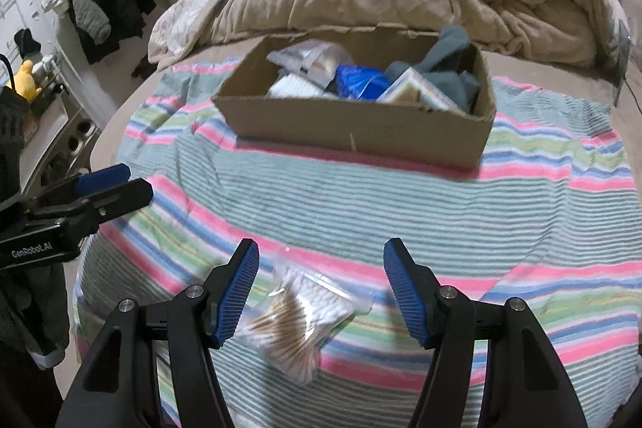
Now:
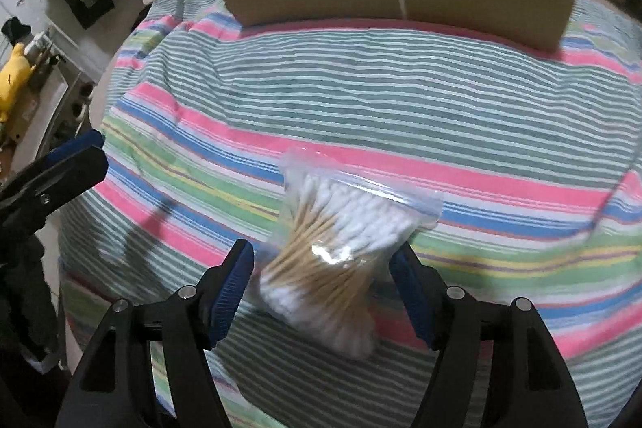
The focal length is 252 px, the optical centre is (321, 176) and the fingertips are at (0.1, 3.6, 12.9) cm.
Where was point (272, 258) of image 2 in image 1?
[256, 316]
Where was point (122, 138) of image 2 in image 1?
[147, 219]
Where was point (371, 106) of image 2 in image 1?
[322, 226]
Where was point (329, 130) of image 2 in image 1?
[294, 239]
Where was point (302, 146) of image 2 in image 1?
[276, 246]
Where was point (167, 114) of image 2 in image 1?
[180, 206]
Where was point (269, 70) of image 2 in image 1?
[256, 188]
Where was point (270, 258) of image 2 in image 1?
[254, 316]
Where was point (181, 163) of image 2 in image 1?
[191, 245]
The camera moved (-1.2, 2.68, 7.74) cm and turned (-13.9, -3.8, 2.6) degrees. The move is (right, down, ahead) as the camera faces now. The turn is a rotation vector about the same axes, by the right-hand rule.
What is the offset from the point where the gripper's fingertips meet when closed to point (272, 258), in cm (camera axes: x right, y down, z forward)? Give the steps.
Match in image 1: (256, 316)
Lens distortion: too large to triangulate
Estimated depth: about 11.1 cm
Right of the camera: about -2.3 cm
Down from the camera: about 3.8 cm
From the fingertips = (right, down, depth) - fingertips = (-2.3, 3.8, 11.1) - (0.1, 3.6, 12.9) = (-2.4, 0.2, -1.8) cm
Between the fingers? maybe
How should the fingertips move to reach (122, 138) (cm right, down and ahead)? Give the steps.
Match in image 1: (147, 219)
Lens distortion: too large to triangulate
Estimated depth: about 14.3 cm
Right of the camera: about -14.8 cm
Down from the camera: about -2.8 cm
From the fingertips = (right, down, depth) - fingertips = (-14.8, -2.8, 14.3) - (0.1, 3.6, 12.9) = (-14.9, -6.4, 1.4) cm
Between the fingers? no
